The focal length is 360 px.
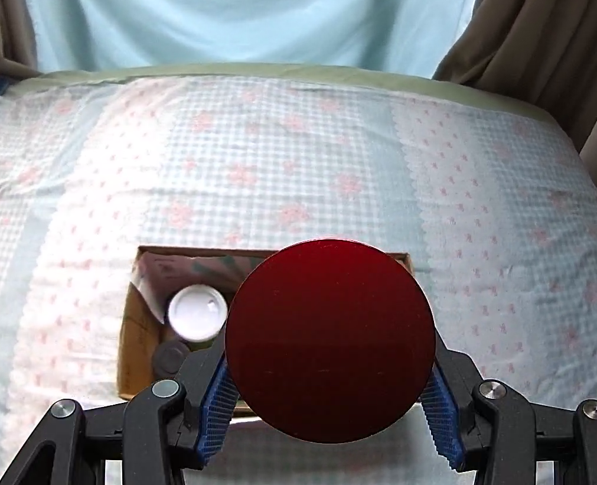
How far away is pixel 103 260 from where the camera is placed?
18.97 inches

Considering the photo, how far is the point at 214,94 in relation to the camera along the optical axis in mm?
679

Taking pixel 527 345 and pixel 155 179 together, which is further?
pixel 155 179

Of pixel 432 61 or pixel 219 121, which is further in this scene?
pixel 432 61

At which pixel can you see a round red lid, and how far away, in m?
[328, 341], 0.084 m

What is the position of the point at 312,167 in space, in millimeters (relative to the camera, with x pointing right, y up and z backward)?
(22, 124, -595)

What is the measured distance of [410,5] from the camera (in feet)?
2.627

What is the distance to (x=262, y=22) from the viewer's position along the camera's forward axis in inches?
33.94

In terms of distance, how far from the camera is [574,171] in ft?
2.133

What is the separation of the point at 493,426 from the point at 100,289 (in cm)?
51.1

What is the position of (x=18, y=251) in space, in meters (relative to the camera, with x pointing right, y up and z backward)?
(-0.468, -0.020, -0.474)

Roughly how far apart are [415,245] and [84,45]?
1.119 meters

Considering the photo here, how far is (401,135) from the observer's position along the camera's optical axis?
0.650 metres

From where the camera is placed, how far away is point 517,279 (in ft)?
1.652

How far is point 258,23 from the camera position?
34.07 inches

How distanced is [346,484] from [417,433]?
0.107m

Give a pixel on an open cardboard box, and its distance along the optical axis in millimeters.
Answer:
(134, 328), 361 millimeters

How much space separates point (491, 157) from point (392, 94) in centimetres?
24.7

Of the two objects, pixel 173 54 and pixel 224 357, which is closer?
pixel 224 357
